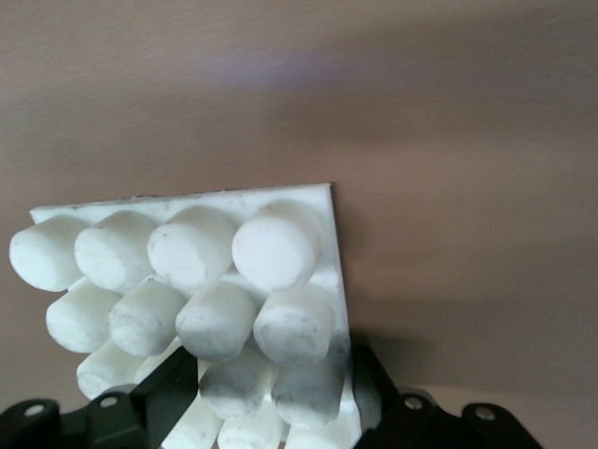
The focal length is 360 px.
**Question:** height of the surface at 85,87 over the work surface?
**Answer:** Its height is 0.0 cm.

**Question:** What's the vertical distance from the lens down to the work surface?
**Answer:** The camera is at 11.1 cm.

